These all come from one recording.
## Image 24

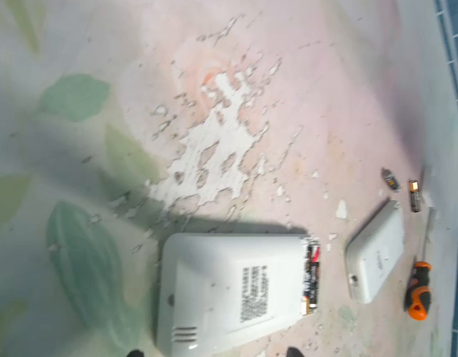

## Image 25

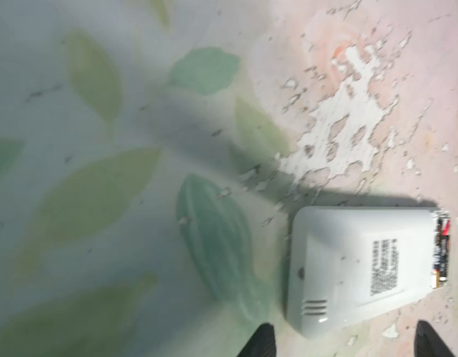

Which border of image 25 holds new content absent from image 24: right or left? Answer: left
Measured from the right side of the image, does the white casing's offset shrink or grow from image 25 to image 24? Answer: grow
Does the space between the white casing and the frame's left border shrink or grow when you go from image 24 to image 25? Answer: grow
